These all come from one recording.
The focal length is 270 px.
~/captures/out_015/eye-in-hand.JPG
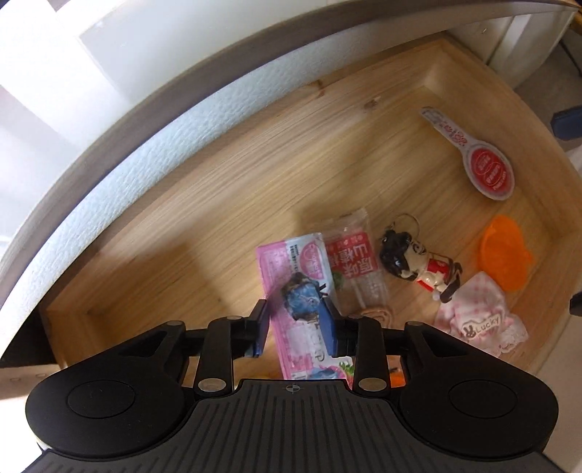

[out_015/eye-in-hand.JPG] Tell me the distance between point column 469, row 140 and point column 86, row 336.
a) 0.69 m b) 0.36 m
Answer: b
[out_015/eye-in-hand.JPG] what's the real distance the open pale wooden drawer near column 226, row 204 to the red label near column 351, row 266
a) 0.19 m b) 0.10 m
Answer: b
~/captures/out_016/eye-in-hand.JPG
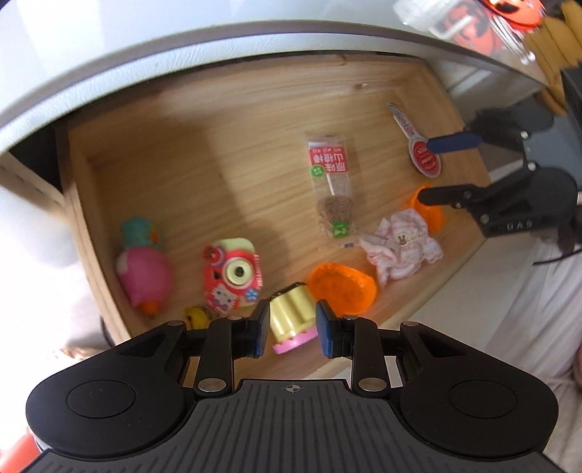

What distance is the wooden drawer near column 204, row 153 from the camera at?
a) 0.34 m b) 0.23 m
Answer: b
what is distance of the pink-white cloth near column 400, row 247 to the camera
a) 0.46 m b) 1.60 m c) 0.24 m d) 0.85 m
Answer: c
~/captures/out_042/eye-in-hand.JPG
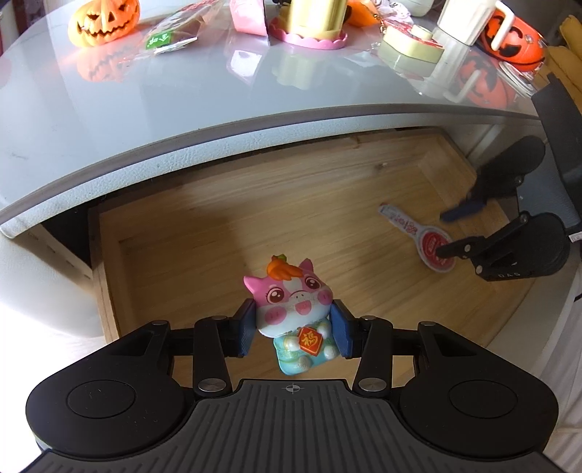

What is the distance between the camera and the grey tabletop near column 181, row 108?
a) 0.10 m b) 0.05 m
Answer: a
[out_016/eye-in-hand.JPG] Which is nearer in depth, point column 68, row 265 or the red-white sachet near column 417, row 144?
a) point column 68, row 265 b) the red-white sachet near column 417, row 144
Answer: a
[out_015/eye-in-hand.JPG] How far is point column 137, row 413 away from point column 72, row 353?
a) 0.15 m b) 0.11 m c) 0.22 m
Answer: a
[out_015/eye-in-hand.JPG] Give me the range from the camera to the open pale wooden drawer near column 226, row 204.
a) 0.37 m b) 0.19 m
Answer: b
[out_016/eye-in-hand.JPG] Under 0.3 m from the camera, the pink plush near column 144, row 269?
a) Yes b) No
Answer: a
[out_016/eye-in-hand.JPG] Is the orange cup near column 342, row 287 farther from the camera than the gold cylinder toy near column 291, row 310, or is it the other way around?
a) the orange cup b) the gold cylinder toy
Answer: a
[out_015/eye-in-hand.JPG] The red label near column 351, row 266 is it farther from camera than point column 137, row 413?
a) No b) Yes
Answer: b
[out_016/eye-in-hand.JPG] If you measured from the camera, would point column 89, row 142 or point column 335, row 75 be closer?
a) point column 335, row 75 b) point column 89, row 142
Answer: b
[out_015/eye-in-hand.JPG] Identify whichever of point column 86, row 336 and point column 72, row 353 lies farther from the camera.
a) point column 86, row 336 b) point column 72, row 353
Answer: a
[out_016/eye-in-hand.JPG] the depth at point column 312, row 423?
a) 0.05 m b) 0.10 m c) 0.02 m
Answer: a
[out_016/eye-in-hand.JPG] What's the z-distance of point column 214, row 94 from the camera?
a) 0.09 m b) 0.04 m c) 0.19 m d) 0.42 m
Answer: c
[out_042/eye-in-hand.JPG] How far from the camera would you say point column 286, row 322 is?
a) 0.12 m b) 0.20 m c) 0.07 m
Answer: a
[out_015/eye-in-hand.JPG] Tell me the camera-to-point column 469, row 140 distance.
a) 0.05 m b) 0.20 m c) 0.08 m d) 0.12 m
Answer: b
